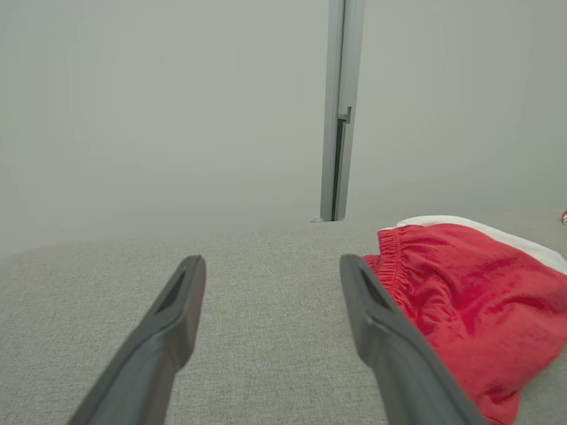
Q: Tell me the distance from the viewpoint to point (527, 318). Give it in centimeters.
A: The depth is 22.2 cm.
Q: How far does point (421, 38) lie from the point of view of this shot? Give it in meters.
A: Point (421, 38) sits about 0.725 m away.
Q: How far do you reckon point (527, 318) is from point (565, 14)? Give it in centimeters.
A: Just about 83.0 cm.
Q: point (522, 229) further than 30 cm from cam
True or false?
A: true
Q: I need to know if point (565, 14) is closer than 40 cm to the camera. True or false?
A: false
